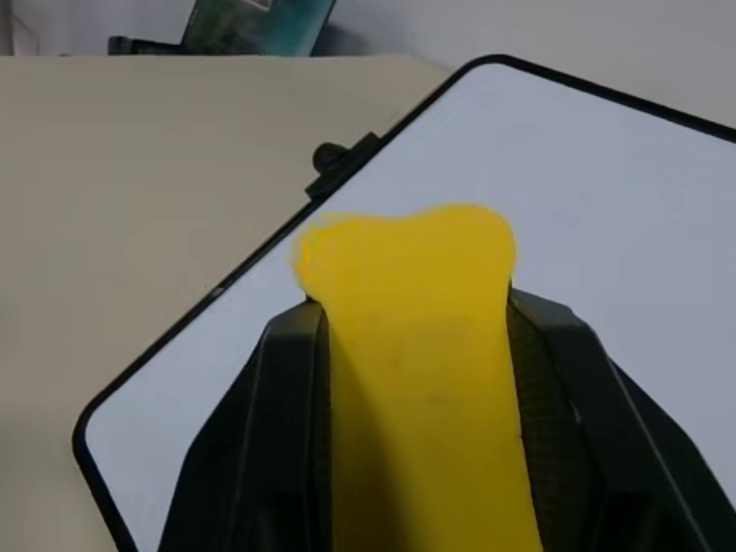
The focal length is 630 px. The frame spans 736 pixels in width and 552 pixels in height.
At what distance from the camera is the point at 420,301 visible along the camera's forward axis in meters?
0.096

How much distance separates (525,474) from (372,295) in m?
0.034

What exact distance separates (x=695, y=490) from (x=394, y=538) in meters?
0.038

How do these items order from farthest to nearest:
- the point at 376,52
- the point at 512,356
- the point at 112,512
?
1. the point at 376,52
2. the point at 112,512
3. the point at 512,356

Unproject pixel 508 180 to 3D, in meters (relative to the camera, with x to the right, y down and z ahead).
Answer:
(0.044, -0.030, 0.200)

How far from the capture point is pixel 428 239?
101 millimetres

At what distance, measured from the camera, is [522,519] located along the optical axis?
0.082m

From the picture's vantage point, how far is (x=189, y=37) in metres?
1.016

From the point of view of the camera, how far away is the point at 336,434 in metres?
0.090

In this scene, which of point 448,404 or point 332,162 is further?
point 332,162

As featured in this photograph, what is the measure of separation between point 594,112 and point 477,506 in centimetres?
15.7

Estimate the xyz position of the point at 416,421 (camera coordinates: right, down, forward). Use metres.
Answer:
(0.007, 0.020, 0.089)

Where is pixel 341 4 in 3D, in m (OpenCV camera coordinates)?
(-0.037, -0.379, 0.868)

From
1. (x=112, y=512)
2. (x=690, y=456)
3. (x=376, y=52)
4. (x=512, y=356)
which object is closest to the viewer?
(x=690, y=456)

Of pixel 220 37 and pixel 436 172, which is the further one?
pixel 220 37

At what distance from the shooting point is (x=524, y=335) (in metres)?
0.088

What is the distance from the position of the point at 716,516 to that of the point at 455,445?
3.3 cm

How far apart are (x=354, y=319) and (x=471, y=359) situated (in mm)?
18

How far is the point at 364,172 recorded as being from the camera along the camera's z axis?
22.4cm

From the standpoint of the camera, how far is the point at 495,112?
0.722 feet

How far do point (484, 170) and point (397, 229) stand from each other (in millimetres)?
113

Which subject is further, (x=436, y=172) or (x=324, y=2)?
(x=324, y=2)

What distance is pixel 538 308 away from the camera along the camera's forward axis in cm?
9.3
